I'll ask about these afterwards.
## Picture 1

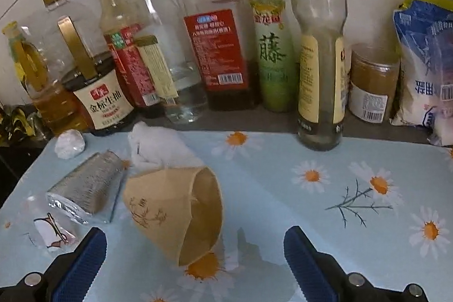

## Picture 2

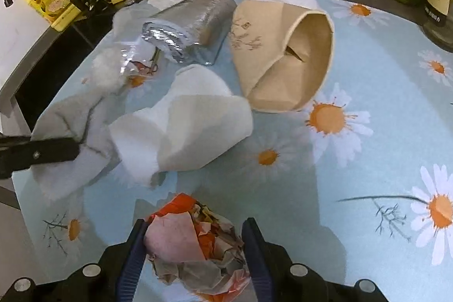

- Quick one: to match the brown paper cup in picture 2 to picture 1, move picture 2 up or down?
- Down
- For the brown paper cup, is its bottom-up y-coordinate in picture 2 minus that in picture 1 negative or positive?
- Positive
